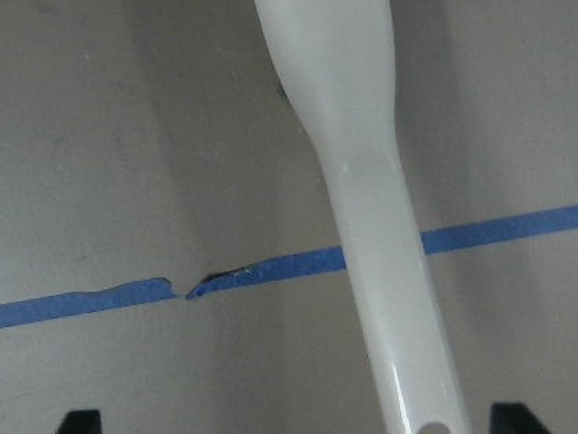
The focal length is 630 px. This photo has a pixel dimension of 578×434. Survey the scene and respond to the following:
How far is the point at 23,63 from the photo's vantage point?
0.738ft

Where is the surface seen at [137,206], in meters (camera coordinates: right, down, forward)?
(-0.059, -0.004, 0.243)

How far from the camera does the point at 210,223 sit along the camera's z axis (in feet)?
0.813

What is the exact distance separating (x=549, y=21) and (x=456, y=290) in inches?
4.34

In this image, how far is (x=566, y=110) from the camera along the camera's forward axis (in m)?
0.248

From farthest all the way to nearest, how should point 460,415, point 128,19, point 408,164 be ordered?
point 408,164, point 128,19, point 460,415

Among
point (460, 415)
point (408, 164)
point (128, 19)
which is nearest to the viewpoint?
point (460, 415)

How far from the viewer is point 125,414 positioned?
267 millimetres

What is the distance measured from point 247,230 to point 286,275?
2.5cm

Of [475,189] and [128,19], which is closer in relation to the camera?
[128,19]

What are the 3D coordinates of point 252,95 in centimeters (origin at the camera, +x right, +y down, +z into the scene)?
(-1.4, -4.6, 23.6)

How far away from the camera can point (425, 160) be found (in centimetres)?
24.9

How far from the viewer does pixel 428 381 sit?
184 millimetres

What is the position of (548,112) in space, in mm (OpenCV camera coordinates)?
(100, -40, 248)

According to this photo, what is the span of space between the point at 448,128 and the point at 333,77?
8.0 centimetres

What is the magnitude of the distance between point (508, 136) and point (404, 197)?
8.4 centimetres

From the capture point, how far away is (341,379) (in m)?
0.272

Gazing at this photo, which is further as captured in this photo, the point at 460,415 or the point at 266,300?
the point at 266,300

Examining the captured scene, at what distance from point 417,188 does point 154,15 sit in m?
0.120

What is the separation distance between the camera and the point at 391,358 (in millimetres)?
186

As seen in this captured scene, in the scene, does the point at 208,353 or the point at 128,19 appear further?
the point at 208,353

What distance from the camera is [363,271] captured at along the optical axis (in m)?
0.188

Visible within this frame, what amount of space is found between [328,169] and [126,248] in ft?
0.326
